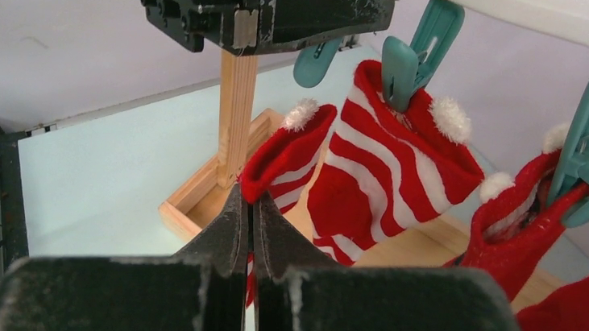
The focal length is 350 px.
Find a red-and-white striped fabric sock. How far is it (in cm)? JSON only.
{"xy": [401, 171], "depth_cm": 16.4}
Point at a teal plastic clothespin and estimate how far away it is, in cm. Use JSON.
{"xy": [411, 61], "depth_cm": 13.1}
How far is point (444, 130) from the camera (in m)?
0.140
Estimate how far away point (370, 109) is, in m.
0.160
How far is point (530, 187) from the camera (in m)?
0.129
